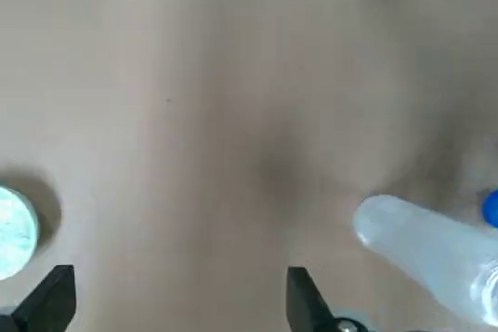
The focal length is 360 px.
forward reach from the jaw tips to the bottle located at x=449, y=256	19 centimeters
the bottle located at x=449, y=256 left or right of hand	right
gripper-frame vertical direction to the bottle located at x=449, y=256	down
